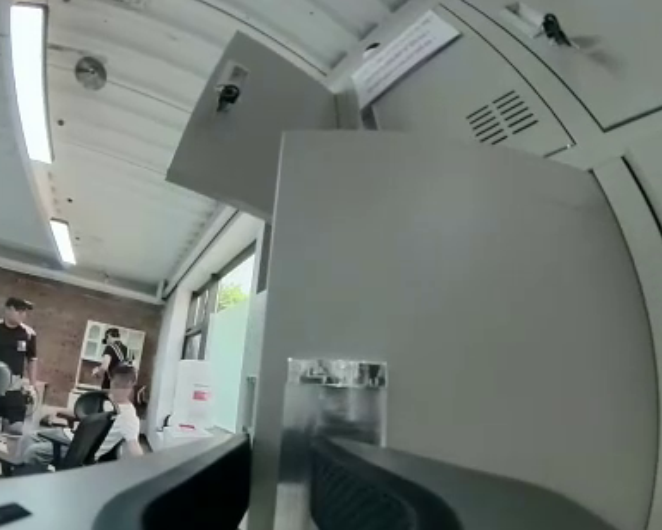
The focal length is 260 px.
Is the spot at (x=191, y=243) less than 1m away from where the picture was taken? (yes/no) no
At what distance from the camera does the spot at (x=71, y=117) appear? about 1.28m
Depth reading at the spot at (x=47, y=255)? about 2.78m
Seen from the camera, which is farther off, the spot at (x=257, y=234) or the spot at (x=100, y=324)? the spot at (x=100, y=324)
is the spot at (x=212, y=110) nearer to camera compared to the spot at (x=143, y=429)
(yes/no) yes
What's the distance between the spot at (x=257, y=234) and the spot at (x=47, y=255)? about 3.94m
